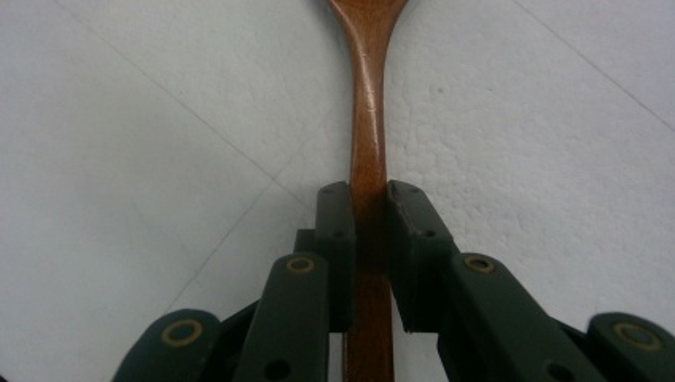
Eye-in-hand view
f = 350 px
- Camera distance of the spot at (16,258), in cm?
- Estimated at 11.2 centimeters.
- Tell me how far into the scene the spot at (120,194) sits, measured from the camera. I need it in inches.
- Roughly 4.4 inches.
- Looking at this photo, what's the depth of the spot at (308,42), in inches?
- Depth: 4.3 inches.
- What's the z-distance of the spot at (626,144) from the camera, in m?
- That's 0.109 meters.
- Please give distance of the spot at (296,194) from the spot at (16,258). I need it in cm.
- Approximately 9.4 centimeters.
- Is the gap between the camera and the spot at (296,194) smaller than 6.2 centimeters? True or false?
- false
